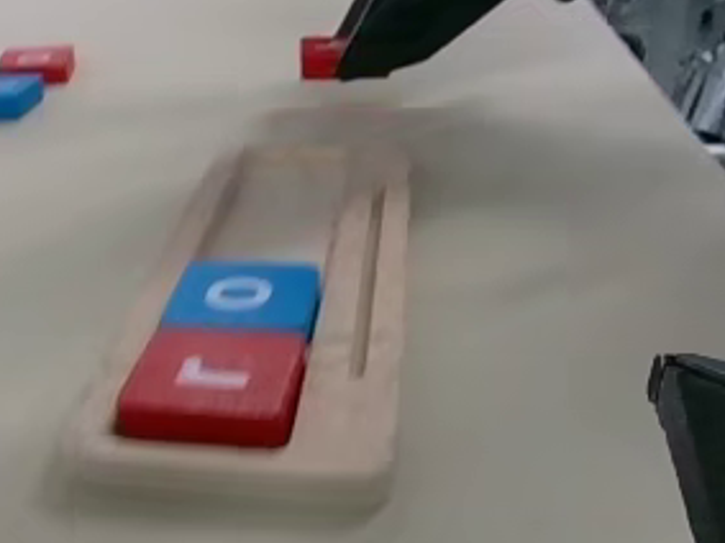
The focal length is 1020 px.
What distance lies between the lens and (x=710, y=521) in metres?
0.095

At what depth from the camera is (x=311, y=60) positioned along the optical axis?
0.349 meters

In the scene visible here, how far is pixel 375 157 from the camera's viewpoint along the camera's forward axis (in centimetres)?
28.9

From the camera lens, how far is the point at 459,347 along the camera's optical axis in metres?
0.217

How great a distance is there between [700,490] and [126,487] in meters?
0.104

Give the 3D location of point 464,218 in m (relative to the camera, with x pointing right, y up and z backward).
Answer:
(0.026, 0.014, -0.274)

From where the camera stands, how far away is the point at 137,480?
0.557ft

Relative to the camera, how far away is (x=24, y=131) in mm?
348

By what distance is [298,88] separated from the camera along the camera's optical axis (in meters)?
0.376

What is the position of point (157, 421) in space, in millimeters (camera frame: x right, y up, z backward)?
(-36, -26, -173)

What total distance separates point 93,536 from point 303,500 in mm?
35

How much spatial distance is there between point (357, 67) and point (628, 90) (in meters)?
0.097

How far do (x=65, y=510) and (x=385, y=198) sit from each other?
13.1cm

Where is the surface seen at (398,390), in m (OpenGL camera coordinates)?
(0.006, -0.022, -0.187)

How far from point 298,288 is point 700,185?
0.444 feet

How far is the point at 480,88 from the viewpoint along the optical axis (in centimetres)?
37.2

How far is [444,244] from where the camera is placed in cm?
26.1
